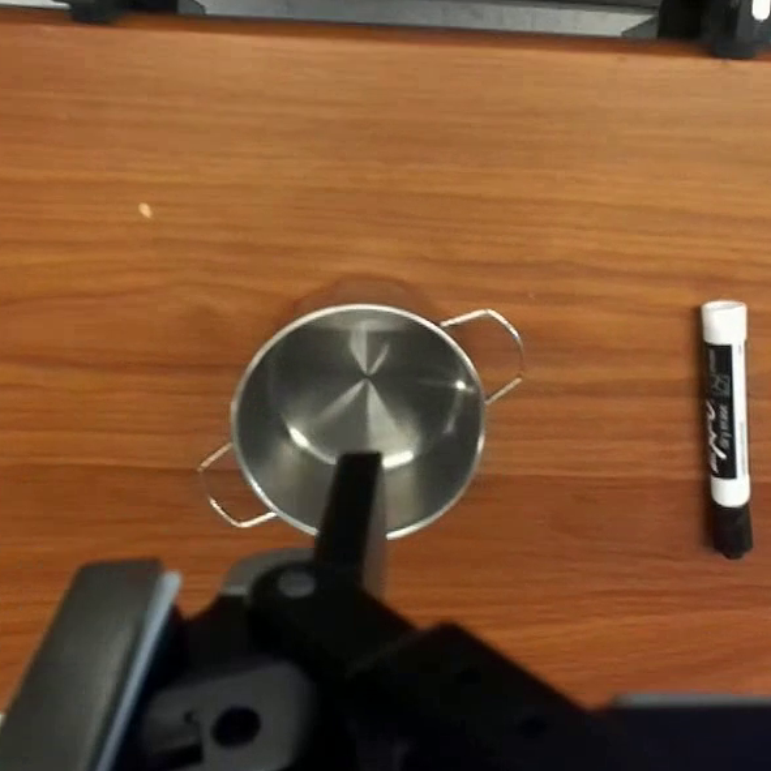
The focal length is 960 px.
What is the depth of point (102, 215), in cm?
40.5
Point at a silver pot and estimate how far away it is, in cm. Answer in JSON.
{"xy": [352, 395], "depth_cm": 43.2}
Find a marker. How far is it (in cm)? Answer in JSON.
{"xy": [725, 422], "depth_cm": 43.4}
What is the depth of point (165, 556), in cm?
44.5
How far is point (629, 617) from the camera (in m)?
0.467
